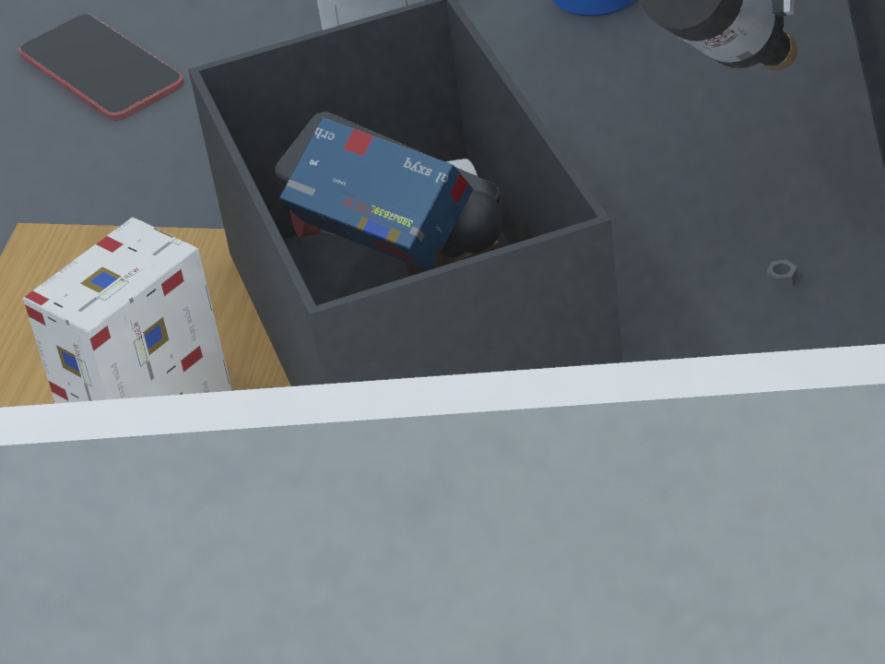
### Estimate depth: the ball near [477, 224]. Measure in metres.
1.5 metres

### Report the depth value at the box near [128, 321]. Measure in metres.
1.4 metres

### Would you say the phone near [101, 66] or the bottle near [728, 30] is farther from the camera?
the phone

